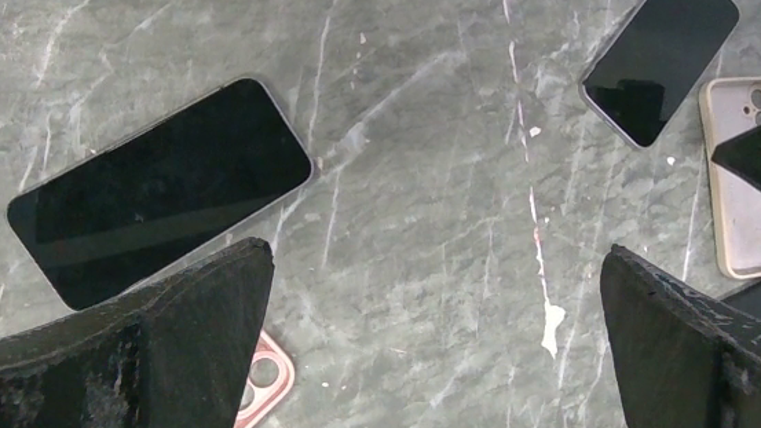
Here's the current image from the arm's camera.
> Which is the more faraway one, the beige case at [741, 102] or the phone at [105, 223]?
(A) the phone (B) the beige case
B
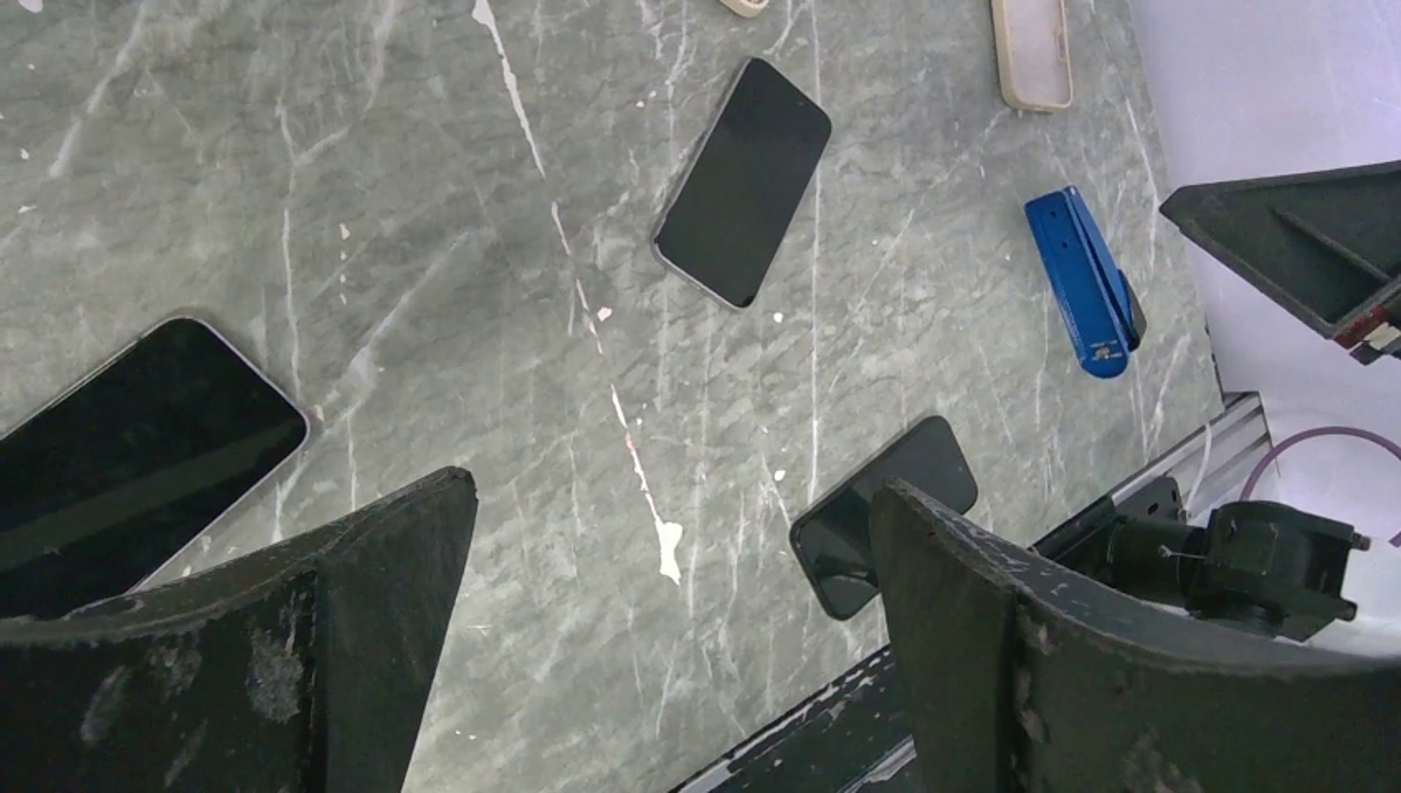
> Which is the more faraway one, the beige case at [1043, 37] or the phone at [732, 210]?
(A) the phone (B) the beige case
B
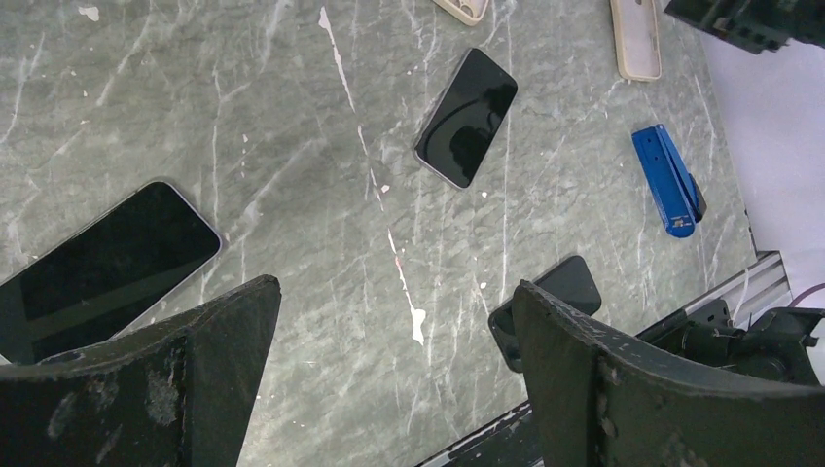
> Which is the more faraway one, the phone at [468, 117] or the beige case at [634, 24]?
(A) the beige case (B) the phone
A
